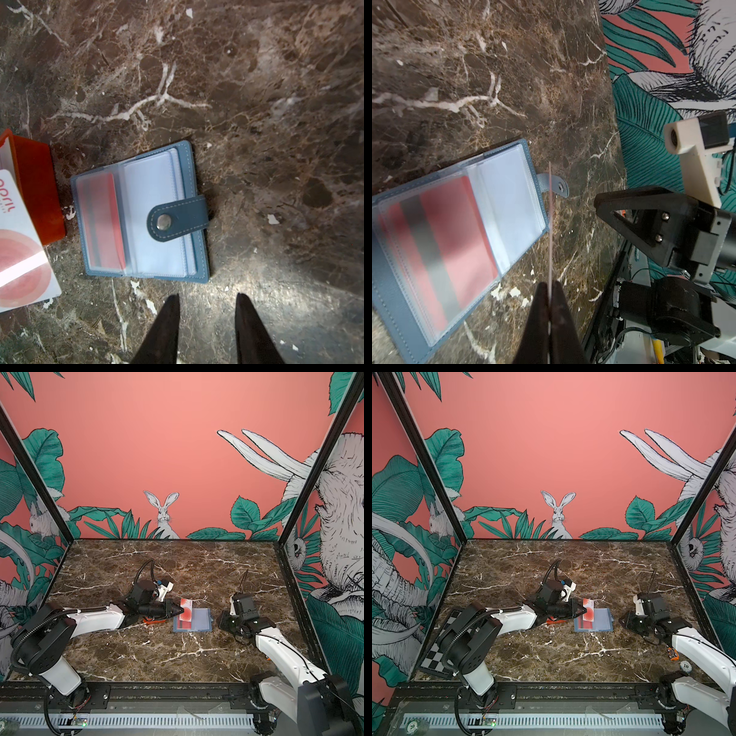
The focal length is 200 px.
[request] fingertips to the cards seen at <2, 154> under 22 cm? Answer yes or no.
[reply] No
